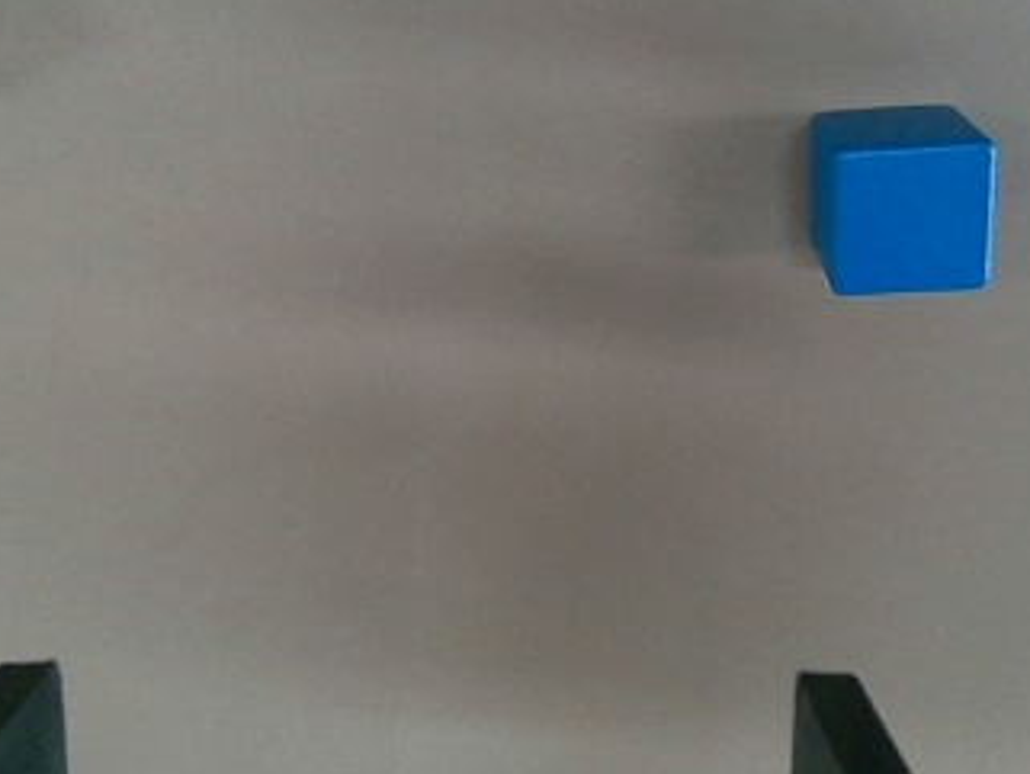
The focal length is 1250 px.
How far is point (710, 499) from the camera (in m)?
0.482
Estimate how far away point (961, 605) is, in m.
0.490
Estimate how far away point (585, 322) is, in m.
0.460
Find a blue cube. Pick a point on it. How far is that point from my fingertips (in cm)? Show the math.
Where the fingertips would meet: at (439, 698), depth ≈ 16.4 cm
Blue cube: at (900, 200), depth ≈ 38.7 cm
Forward = object depth - fingertip depth = 38.7 - 16.4 = 22.3 cm
Right of the fingertips ≈ 12.9 cm
Down from the fingertips ≈ -7.4 cm
Total distance = sqrt(forward^2 + right^2 + down^2) = sqrt(22.3^2 + 12.9^2 + (-7.4)^2) = 26.8 cm
